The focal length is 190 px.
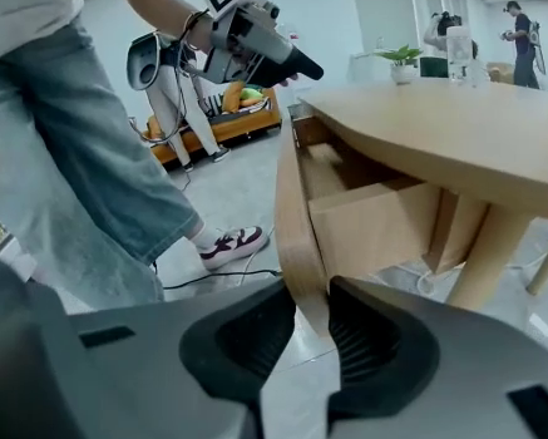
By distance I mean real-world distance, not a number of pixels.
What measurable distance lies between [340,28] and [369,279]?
3116 mm

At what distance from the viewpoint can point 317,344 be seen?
0.426 meters

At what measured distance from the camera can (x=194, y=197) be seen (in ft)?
4.419

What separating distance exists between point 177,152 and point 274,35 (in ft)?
6.420

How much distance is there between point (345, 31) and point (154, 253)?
10.567 ft

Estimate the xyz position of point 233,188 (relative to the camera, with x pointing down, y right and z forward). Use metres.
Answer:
(-0.196, -0.266, 1.246)

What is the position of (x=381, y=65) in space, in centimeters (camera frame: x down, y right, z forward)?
(-198.4, 133.3, 167.3)

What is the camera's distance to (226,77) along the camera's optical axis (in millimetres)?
235

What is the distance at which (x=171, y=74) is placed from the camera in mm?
1288

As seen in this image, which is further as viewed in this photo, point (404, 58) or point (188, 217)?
point (188, 217)

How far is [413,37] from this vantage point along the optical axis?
1795 millimetres

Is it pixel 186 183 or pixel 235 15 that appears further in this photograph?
pixel 186 183

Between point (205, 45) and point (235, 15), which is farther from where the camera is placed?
point (205, 45)

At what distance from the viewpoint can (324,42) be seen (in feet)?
5.950

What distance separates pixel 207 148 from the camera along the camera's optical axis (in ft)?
5.879

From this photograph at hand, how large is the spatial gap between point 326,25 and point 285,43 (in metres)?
2.934

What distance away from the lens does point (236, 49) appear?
20.5 centimetres

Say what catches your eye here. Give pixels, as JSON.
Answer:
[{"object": "drawer", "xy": [374, 227]}]
